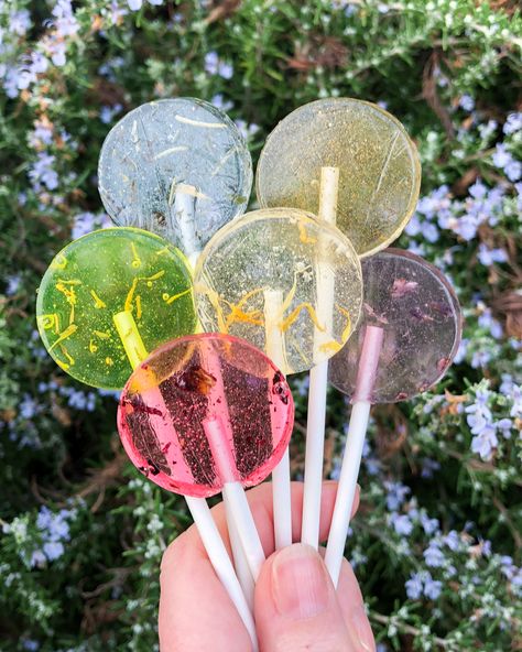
Query: What's the range from the camera to the clear lollipop at (346, 197)?
[A] 28.6 cm
[B] 8.3 cm
[C] 15.4 cm
Result: A
Query: How wide does the round lollipop at (112, 334) measure?
[A] 7.9 cm
[B] 2.5 cm
[C] 3.7 cm
[D] 5.4 cm
Result: C
Query: how long is the white lollipop stick at (192, 253) actually, not in the image
[A] 11.4 cm
[B] 5.3 cm
Result: A
Query: width of the lollipop stick at (321, 369), in cm?
Result: 0.4 cm
